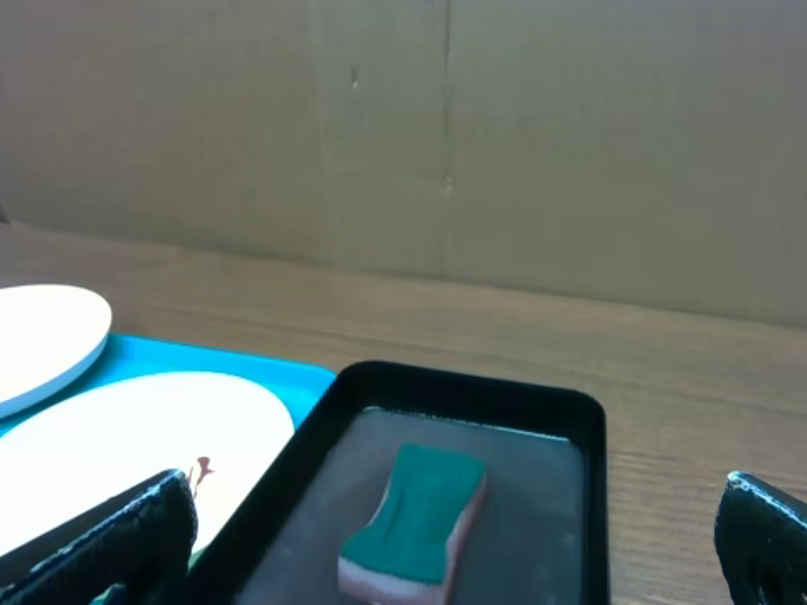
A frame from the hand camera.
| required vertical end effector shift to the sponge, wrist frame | Down 15.3 cm |
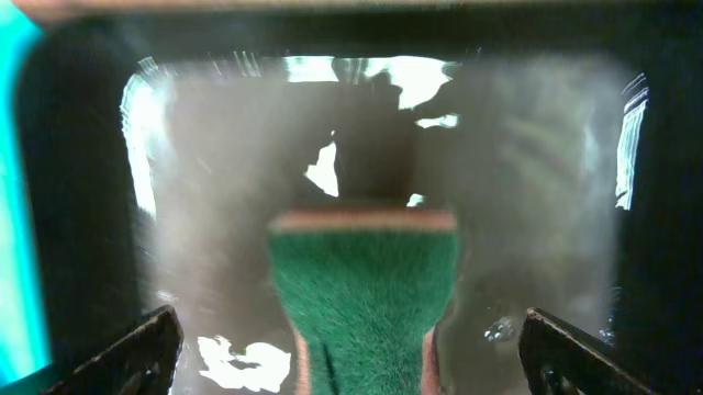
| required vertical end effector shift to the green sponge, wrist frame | Up 1.3 cm |
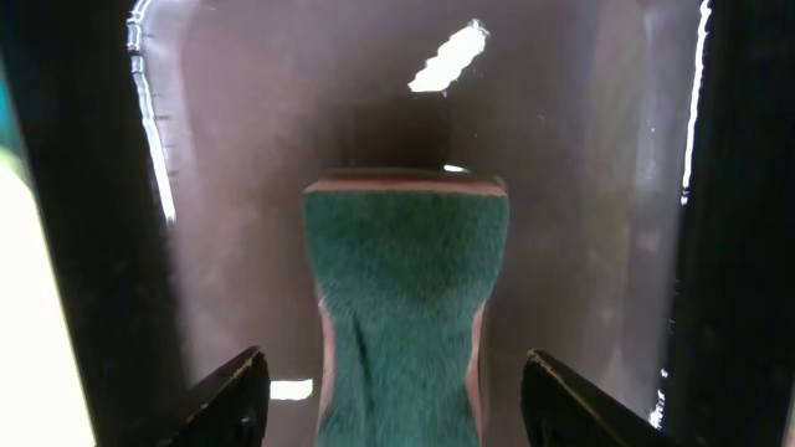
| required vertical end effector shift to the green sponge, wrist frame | Up 2.9 cm |
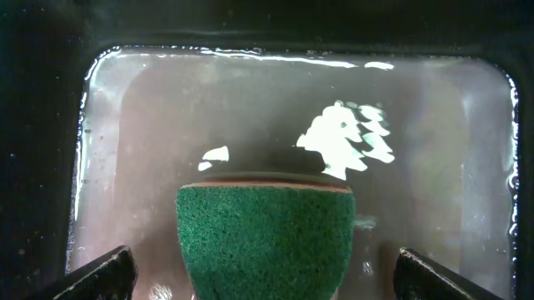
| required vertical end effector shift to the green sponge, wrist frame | Up 1.7 cm |
